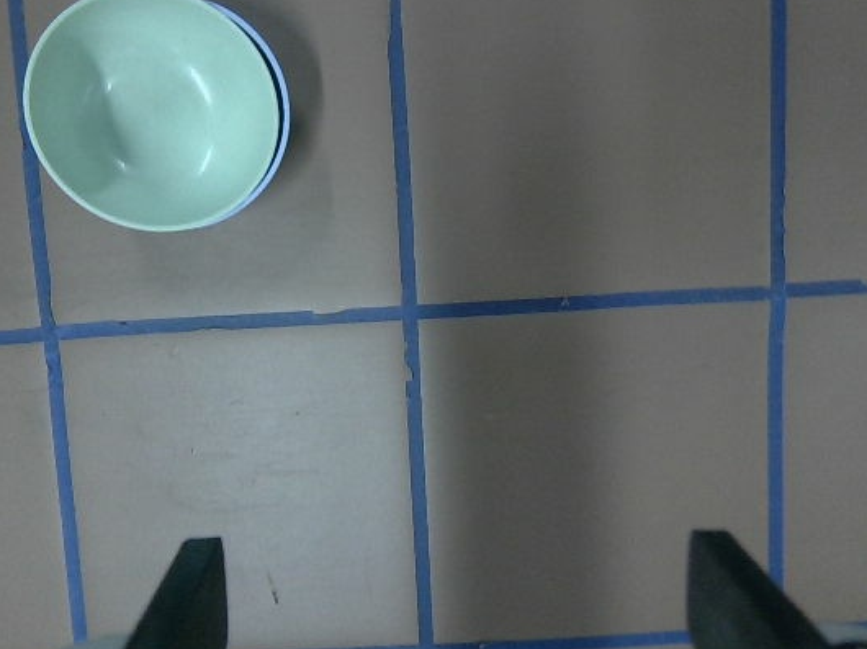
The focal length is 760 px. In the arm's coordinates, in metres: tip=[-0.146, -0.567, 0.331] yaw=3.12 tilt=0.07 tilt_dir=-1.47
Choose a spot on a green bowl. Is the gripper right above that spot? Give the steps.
Green bowl: pixel (152, 121)
Where the gripper would land: (419, 341)
Error right in the image ≈ -0.167 m
Error up in the image ≈ 0.145 m
Image right, in the arm's axes = (cos(yaw), sin(yaw)) = (cos(3.12), sin(3.12)) = (-1.000, 0.022)
Image up, in the arm's axes = (-sin(yaw), cos(yaw)) = (-0.022, -1.000)
Move = error right × image right + error up × image up = -0.167 × (-1.000, 0.022) + 0.145 × (-0.022, -1.000) = (0.164, -0.149) m
Target = tip + move = (-0.146, -0.567) + (0.164, -0.149) = (0.018, -0.716) m
Length of the move = √(0.164² + (-0.149)²) = 0.222 m
Lined up (within 0.02 m)? 0.222 ≥ 0.02, so no
